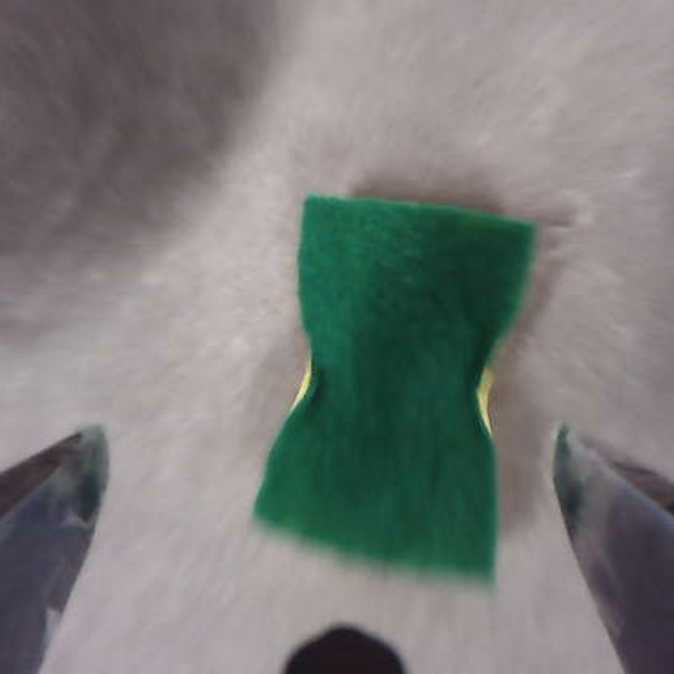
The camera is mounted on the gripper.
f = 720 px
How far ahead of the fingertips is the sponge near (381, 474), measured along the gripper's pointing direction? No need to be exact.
0.05 metres
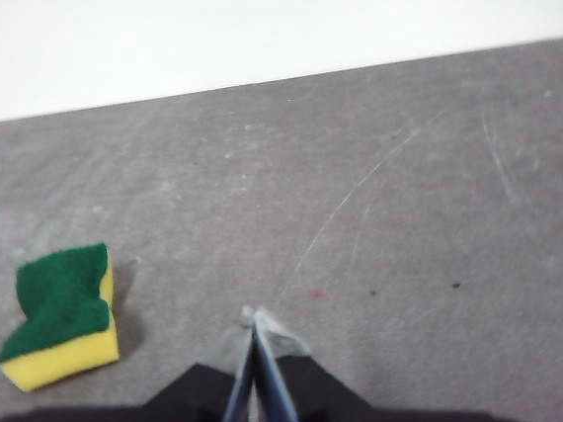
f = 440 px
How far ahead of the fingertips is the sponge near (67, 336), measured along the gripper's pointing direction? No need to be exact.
0.11 metres
